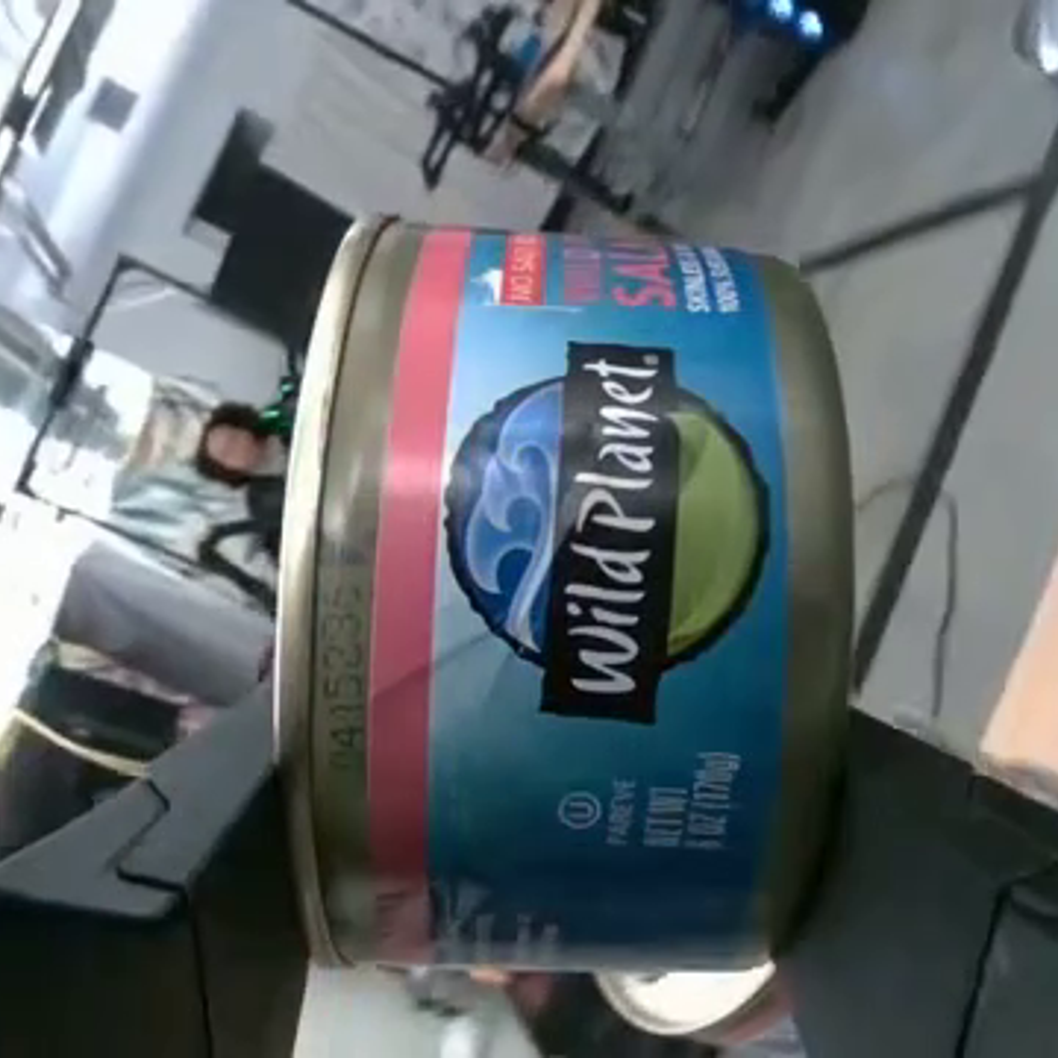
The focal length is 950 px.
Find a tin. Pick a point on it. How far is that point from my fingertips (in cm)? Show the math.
Where the fingertips would meet: pixel (520, 705), depth ≈ 11.0 cm
Tin: pixel (571, 548), depth ≈ 7.6 cm
Ahead = object depth - fingertip depth = 7.6 - 11.0 = -3.4 cm
Right of the fingertips ≈ 0.1 cm
Down from the fingertips ≈ -1.8 cm
Distance = √(ahead² + right² + down²) = √((-3.4)² + 0.1² + (-1.8)²) = 3.8 cm
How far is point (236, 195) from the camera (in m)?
4.089
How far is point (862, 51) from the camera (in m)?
3.112
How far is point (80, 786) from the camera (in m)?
2.840
